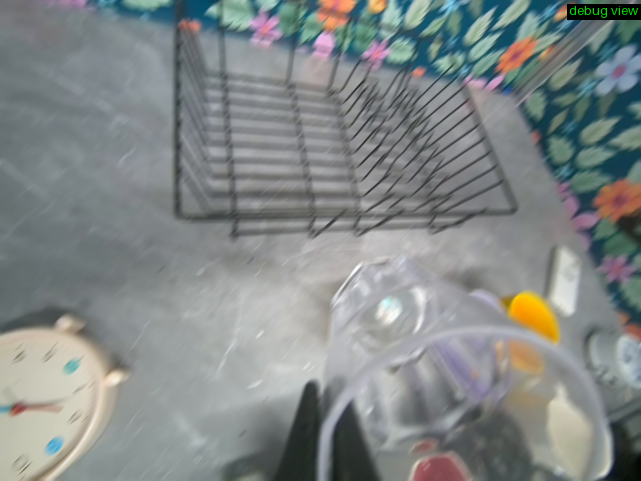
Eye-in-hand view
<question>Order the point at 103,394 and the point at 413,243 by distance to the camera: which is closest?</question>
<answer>The point at 103,394.</answer>
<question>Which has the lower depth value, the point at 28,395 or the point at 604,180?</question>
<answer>The point at 28,395.</answer>
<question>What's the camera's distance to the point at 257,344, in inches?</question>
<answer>Approx. 13.1 inches.</answer>
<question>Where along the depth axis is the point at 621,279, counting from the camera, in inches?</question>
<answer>Approx. 23.2 inches.</answer>
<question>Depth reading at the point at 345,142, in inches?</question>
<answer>Approx. 18.9 inches.</answer>
